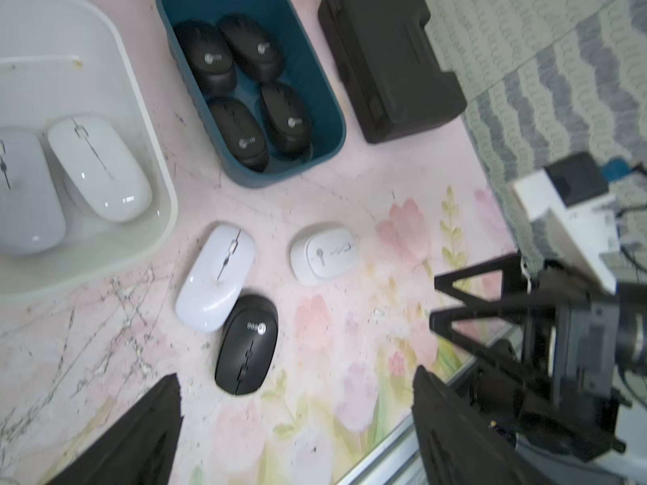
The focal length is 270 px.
[request] What's the z-distance of point [598, 24] from the camera?
[reply] Approximately 44.4 cm.
[request] How far is point [467, 215] from where the picture was taken?
[reply] Approximately 52.4 cm.
[request] Determine whether point [130, 334] is positioned farther from the camera than point [323, 279].
[reply] No.
[request] Next: depth of point [142, 218] minus depth of point [461, 335].
[reply] Approximately 6.3 cm.
[request] Please tell me the depth of point [538, 55] as seen from the camera.
[reply] Approximately 50.8 cm.
[request] So how far is point [538, 55] from point [142, 218]?
[reply] Approximately 67.7 cm.
